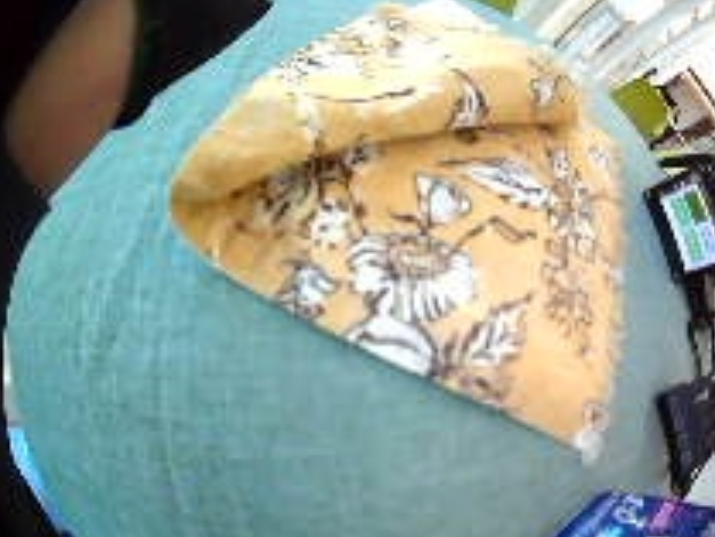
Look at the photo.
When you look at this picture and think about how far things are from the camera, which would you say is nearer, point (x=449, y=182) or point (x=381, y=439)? Point (x=381, y=439).
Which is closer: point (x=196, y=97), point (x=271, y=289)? Point (x=271, y=289).
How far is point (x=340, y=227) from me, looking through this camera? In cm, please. 12.1cm.
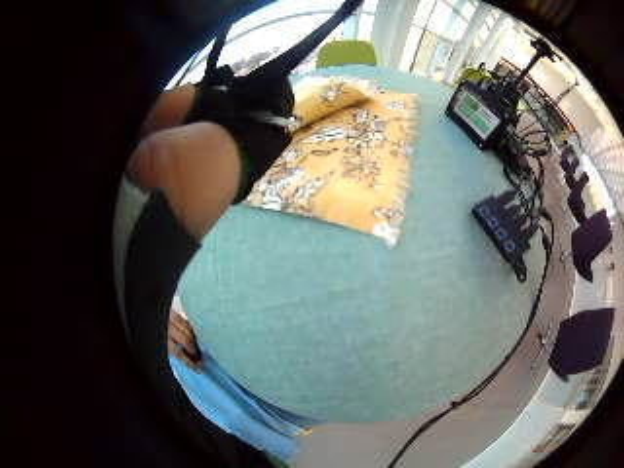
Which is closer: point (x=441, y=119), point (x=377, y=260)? Point (x=377, y=260).
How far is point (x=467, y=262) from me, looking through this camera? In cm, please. 14.2cm.
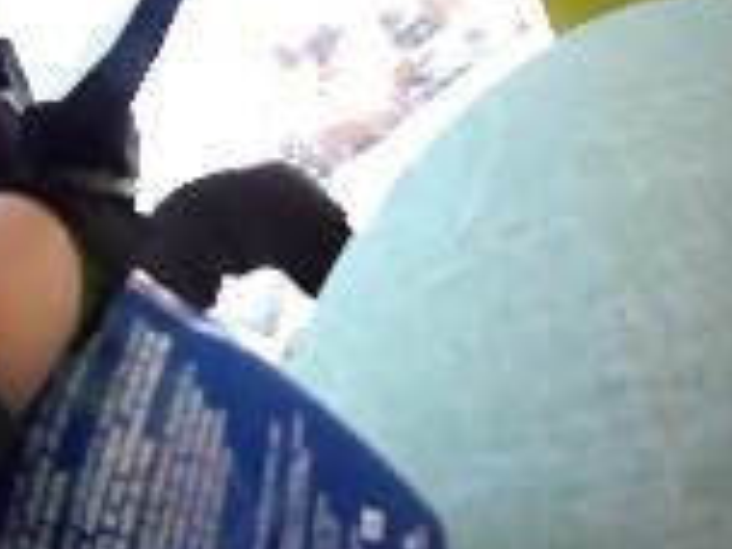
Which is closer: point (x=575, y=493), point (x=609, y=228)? Point (x=575, y=493).
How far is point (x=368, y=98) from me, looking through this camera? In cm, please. 164.0cm.
